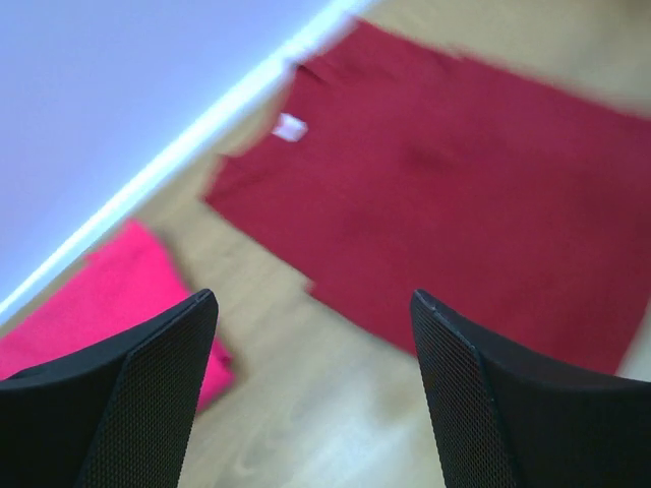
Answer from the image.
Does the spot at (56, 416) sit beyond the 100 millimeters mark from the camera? No.
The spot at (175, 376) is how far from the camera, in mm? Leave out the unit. 111
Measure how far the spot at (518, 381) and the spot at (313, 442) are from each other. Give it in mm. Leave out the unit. 303
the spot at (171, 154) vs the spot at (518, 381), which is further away spot at (171, 154)
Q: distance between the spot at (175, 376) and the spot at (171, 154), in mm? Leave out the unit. 431
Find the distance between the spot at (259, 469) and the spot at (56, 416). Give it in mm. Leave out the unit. 318
